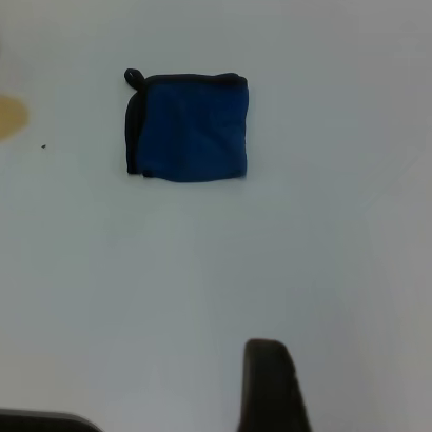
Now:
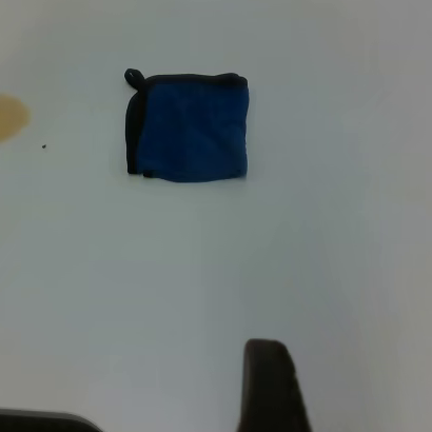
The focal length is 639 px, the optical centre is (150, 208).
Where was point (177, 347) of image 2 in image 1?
[177, 346]
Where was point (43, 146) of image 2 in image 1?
[43, 146]
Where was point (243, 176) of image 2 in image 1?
[244, 176]
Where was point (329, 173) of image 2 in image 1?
[329, 173]
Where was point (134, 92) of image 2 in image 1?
[134, 92]
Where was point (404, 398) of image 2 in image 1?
[403, 398]
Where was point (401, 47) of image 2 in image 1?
[402, 47]
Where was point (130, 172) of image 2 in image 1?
[129, 172]
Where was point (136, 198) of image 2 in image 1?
[136, 198]
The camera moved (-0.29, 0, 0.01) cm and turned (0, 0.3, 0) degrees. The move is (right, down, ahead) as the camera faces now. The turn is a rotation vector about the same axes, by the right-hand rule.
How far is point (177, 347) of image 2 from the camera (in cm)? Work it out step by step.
In image 1: (177, 346)
Lens distortion: small
With the camera's turn undone = (177, 346) rotated by (0, -0.3, 0) degrees = (174, 346)
Shift in x = 174 − 177 = -3 px, too small to triangulate
Depth by eye ≈ 48.5 cm
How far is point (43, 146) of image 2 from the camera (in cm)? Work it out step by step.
In image 1: (43, 146)
Lens distortion: small
With the camera's turn undone = (43, 146) rotated by (0, -0.3, 0) degrees = (40, 146)
Shift in x = 40 − 43 = -3 px, too small to triangulate
Depth by eye ≈ 58.9 cm
